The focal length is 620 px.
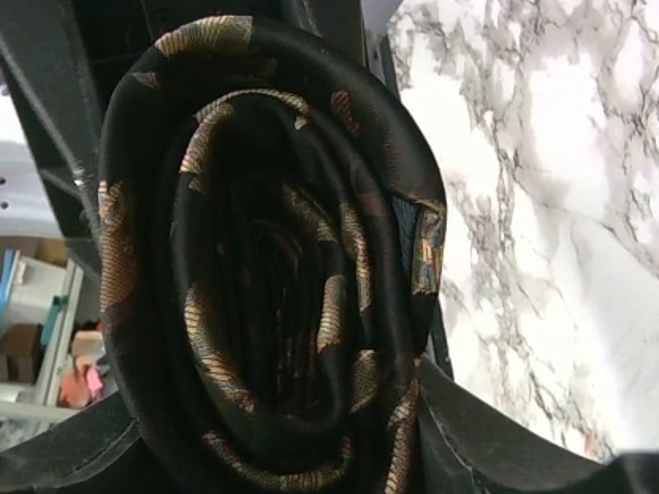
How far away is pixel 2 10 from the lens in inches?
5.52

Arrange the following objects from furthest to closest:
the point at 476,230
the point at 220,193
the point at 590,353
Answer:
1. the point at 476,230
2. the point at 590,353
3. the point at 220,193

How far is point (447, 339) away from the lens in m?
0.439

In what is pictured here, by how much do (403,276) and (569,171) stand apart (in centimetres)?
30.3

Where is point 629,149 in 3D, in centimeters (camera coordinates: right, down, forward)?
(16.2, -5.3, 33.6)

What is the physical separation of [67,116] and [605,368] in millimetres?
284

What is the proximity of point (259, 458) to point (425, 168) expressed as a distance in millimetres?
53

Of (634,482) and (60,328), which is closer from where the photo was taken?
(634,482)

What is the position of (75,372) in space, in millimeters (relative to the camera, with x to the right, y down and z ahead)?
(-851, 421, 2058)

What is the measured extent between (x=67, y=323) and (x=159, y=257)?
7.306 ft

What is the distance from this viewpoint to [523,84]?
0.430 metres

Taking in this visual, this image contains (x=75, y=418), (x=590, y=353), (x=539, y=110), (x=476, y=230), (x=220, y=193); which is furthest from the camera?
(x=476, y=230)

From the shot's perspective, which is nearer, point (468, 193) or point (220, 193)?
point (220, 193)

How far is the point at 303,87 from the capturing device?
11.7 cm

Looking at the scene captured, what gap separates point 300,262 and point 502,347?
0.303 meters

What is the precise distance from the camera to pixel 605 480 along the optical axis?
0.033 metres

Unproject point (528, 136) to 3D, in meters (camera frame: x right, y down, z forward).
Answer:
(0.132, -0.073, 0.413)

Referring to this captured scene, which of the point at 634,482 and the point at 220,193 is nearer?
the point at 634,482

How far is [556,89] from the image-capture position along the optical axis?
0.399 m

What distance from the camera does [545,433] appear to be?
0.341 metres

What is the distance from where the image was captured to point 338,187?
111 millimetres

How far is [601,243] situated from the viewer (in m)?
0.339

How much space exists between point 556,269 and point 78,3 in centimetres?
29.1
